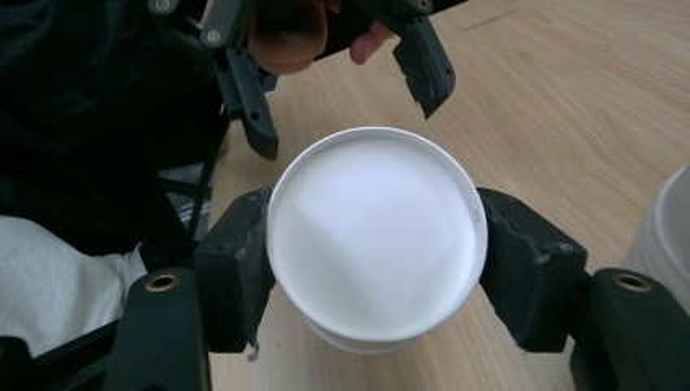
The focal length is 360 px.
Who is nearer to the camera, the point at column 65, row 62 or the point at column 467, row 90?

the point at column 65, row 62

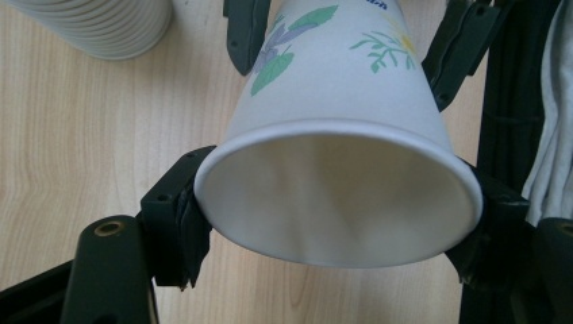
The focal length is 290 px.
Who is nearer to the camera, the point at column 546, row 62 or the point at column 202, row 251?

the point at column 202, row 251

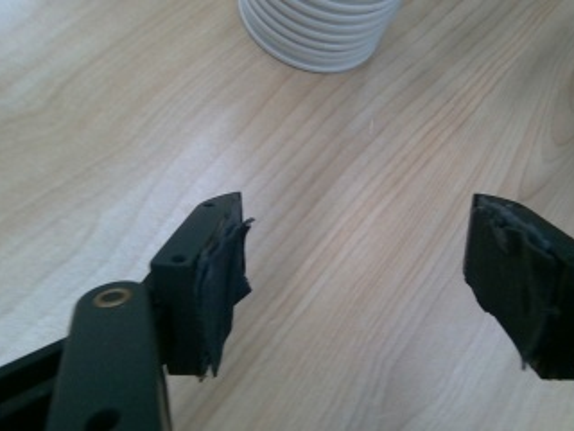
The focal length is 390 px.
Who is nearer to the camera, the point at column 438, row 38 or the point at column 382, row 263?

the point at column 382, row 263

